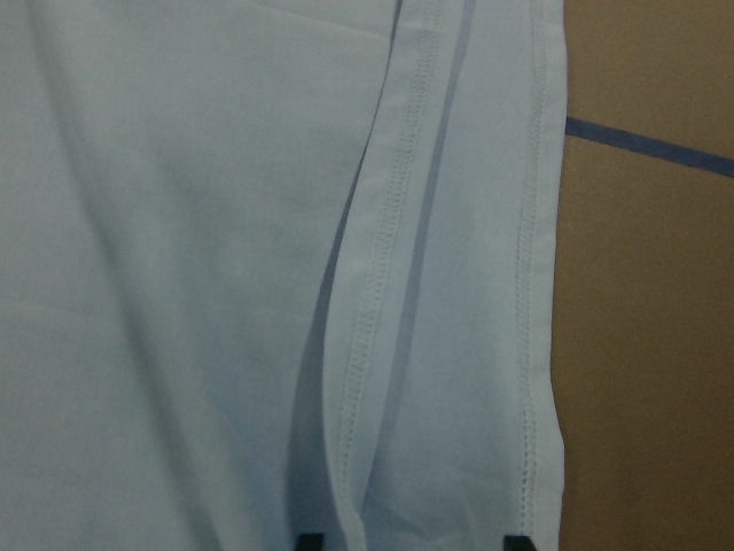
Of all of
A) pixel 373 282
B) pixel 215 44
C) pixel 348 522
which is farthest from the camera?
pixel 215 44

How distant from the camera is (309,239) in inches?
8.27

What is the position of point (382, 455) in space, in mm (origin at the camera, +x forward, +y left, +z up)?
(186, -5, -63)

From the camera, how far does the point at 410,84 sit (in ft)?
0.797

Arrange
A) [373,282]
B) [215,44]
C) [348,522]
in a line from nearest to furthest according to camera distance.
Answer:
[348,522], [373,282], [215,44]

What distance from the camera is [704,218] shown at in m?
0.234

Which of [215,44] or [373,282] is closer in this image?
[373,282]

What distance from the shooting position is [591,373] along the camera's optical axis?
0.673 ft

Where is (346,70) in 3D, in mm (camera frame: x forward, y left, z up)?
(242, 10, 93)

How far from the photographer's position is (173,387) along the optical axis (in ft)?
0.612

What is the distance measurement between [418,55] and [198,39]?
10.1cm

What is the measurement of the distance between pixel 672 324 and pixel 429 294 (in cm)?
10.1

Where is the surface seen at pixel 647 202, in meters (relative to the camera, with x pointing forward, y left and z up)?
(0.235, -0.124, 0.032)

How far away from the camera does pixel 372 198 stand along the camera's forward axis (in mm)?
219

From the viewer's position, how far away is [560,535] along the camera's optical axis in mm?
184

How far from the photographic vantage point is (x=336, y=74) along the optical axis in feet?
0.789

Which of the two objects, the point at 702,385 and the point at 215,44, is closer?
the point at 702,385

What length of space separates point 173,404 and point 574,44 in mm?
246

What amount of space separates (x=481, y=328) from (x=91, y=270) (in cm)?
15.0

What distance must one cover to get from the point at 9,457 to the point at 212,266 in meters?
0.091

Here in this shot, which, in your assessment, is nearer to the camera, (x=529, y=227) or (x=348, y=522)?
(x=348, y=522)

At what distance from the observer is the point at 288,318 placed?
0.198 meters
